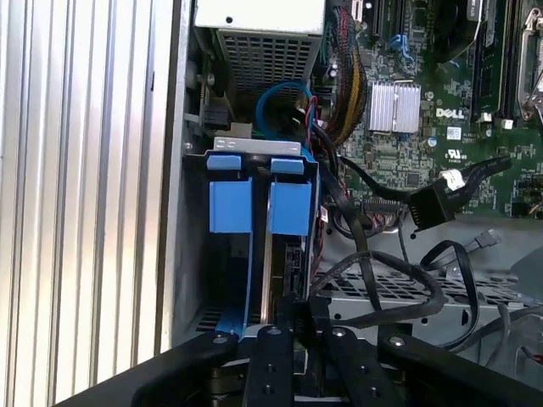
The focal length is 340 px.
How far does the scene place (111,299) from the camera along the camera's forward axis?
1.073ft

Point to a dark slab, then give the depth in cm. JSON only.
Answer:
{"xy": [281, 258], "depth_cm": 17.7}

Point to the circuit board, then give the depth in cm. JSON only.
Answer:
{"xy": [399, 157], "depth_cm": 30.6}

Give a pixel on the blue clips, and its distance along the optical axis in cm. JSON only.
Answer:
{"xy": [292, 209], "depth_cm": 17.1}

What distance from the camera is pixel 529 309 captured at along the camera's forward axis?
19.9 centimetres

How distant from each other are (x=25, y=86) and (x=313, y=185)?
12.53 inches

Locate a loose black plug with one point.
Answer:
(427, 207)

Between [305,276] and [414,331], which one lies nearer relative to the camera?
[305,276]

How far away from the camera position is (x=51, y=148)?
0.323m

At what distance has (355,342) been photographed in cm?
10.3

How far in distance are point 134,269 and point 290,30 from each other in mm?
264

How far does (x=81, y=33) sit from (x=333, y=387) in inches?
14.84

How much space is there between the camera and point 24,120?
1.058ft

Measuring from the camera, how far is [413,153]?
1.005 ft

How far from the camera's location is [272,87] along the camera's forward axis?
0.223 meters

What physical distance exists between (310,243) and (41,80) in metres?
0.317

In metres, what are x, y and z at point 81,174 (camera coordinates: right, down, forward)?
(-0.186, -0.033, 0.324)

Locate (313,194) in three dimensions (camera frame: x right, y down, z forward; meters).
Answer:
(0.021, -0.007, 0.173)

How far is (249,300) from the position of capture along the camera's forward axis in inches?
8.21

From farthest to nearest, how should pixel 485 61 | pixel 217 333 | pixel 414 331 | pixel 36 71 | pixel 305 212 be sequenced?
pixel 36 71, pixel 485 61, pixel 414 331, pixel 305 212, pixel 217 333

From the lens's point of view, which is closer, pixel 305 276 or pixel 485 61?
pixel 305 276
